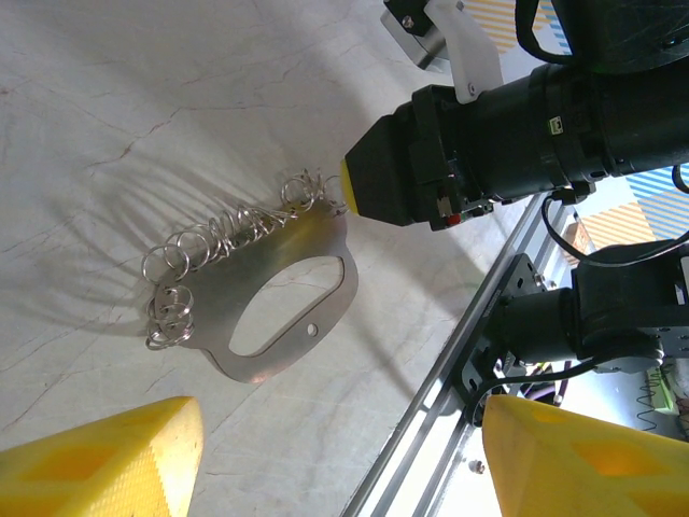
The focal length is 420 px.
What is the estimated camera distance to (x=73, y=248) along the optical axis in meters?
0.192

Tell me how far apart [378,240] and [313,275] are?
0.237ft

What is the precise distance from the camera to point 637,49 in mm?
134

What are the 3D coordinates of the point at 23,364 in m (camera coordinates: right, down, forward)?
(-0.128, 0.042, 0.170)

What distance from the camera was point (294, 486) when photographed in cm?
23.0

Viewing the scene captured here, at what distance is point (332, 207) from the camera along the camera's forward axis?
30.3 centimetres

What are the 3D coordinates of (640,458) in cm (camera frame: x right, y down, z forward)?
(4.8, 3.1, 6.6)

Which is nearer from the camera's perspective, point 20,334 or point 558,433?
point 558,433

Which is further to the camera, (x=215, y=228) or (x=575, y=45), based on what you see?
(x=215, y=228)

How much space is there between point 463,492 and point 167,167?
305 millimetres

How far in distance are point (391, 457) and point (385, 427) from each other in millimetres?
20

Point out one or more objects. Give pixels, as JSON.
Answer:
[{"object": "keyring", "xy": [187, 250]}]

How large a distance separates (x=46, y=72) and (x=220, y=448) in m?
0.203

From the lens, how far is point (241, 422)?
22.1cm

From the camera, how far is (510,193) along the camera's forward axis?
0.690ft

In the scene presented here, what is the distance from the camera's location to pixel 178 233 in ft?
0.730

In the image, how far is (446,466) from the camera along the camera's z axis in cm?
31.0

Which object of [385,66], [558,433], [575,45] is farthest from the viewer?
[385,66]
